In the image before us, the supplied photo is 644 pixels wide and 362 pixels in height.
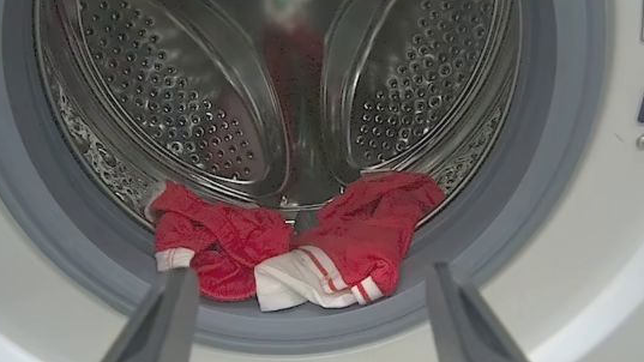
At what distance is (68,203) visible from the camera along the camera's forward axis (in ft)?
1.110

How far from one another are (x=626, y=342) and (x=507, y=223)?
0.385 feet

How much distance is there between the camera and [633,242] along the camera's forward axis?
0.344 meters

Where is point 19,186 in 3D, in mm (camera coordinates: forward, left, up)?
(319, 168, -3)

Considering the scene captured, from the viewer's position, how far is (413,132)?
0.695 metres

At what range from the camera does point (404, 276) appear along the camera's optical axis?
15.17 inches

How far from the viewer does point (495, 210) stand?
35.4 centimetres

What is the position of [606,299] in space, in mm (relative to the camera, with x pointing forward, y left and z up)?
(357, -173, -73)

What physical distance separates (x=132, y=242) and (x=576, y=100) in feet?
0.909

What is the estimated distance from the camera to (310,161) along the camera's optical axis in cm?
69.2

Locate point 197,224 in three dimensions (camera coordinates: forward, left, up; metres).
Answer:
(0.415, 0.089, -0.032)

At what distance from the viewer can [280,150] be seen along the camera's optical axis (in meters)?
0.681

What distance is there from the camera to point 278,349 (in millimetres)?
375

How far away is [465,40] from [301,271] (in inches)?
15.33

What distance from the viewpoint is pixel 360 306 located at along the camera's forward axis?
1.246 ft

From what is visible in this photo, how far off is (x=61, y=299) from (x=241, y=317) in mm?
112
